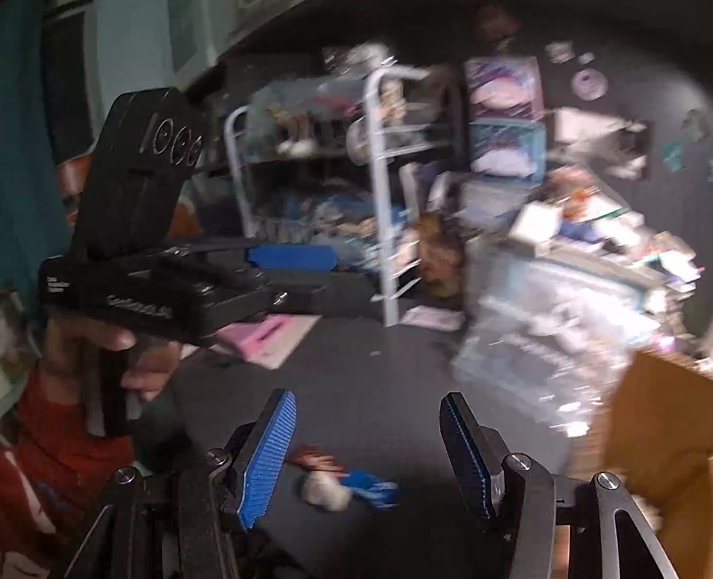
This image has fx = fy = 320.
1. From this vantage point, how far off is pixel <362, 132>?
35.2 centimetres.
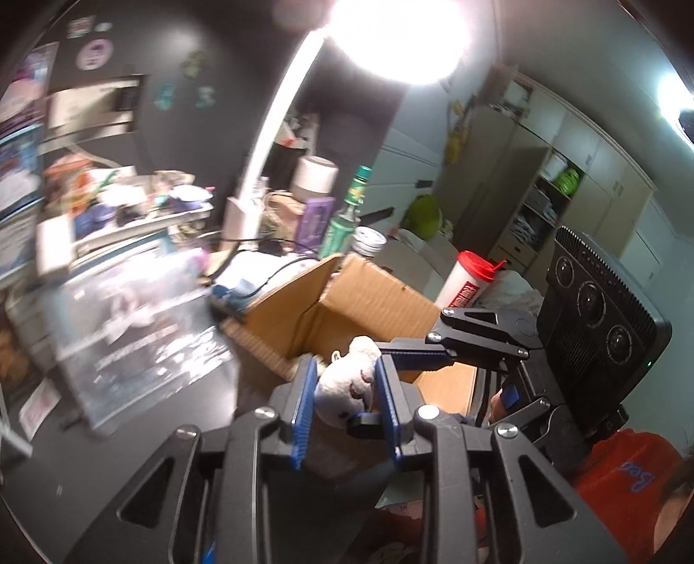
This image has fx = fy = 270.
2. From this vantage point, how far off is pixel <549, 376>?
12.1 centimetres.
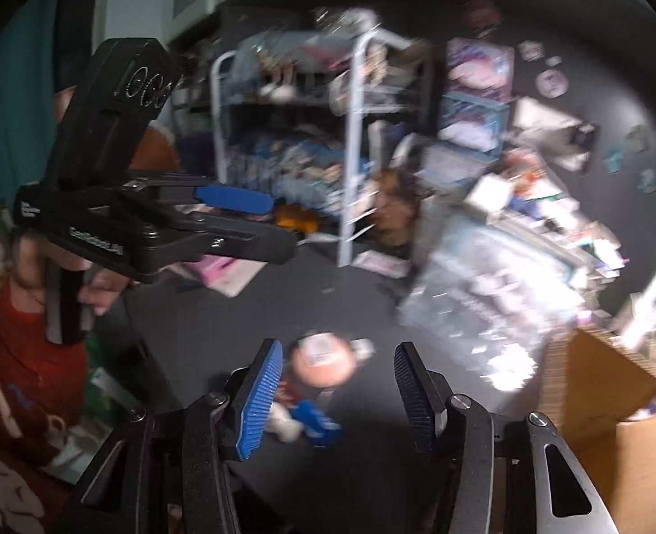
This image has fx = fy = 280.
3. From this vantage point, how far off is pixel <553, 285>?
27.7 centimetres.
